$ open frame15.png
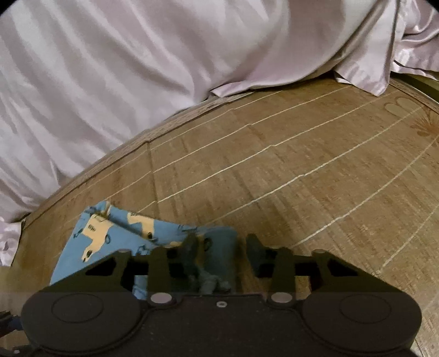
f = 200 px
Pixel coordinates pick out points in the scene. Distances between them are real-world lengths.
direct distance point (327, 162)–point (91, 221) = 26.6 cm
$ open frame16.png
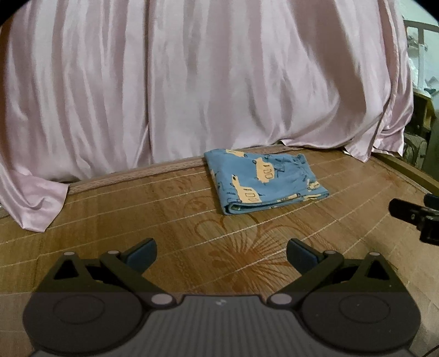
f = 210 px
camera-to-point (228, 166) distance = 37.8 cm
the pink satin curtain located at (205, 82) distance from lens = 41.8 cm
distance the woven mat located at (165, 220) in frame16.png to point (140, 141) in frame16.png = 22.8 cm
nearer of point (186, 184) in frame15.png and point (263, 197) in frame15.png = Point (263, 197) in frame15.png
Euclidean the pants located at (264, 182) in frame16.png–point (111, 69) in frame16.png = 39.3 cm
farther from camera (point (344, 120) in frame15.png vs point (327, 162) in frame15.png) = Point (344, 120) in frame15.png
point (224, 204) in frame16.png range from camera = 30.4 cm
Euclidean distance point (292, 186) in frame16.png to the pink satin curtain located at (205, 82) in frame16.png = 29.7 cm
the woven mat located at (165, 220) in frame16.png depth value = 30.0 cm
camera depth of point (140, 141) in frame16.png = 43.1 cm
